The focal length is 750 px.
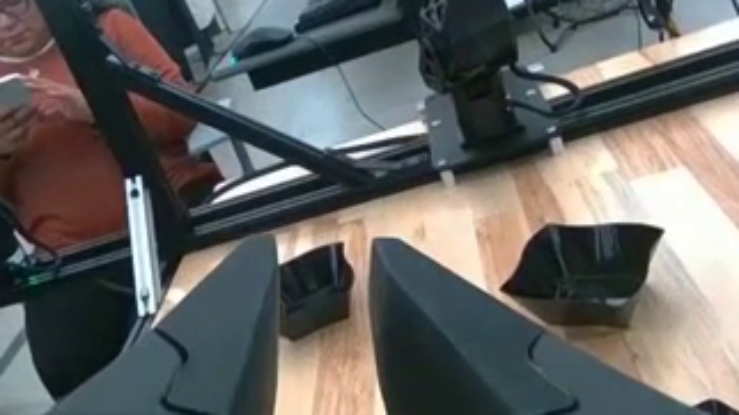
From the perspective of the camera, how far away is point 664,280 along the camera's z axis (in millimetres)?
535

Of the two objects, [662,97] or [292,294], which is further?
[662,97]

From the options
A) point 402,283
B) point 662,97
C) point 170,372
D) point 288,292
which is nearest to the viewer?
point 170,372

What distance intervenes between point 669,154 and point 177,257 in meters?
0.498

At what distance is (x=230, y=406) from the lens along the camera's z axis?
2.42 inches

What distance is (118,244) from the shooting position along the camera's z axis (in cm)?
85.1

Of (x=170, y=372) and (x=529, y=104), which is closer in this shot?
(x=170, y=372)

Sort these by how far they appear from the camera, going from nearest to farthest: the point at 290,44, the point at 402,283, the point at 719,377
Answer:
1. the point at 402,283
2. the point at 719,377
3. the point at 290,44

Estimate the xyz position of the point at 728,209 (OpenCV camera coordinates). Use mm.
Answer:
(255, -1, 583)

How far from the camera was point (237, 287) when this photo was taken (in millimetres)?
86

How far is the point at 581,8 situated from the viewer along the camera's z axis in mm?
3339

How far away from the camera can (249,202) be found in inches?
32.98

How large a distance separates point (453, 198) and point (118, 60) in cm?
35.8

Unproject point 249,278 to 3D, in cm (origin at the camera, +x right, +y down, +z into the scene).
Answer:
(-1.5, 0.9, 8.9)

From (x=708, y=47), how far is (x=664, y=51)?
0.135ft

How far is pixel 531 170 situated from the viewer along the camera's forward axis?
727mm

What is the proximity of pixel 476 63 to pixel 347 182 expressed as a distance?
183 mm

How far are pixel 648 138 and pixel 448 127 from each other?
18.8 centimetres

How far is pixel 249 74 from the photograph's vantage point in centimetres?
125.7

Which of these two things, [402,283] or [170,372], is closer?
[170,372]

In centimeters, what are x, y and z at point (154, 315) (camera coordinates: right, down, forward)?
(-21.3, 10.7, 71.9)

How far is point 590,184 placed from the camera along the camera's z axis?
26.36 inches
